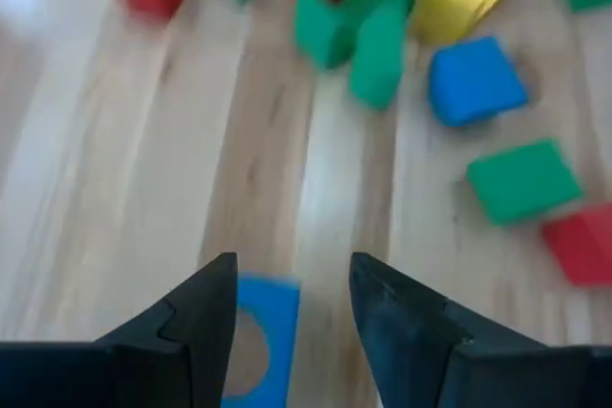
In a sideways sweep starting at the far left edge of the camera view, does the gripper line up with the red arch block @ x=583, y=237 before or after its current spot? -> after
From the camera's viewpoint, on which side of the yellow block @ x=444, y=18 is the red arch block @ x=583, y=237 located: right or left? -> right
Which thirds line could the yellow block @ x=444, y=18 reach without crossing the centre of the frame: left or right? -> right
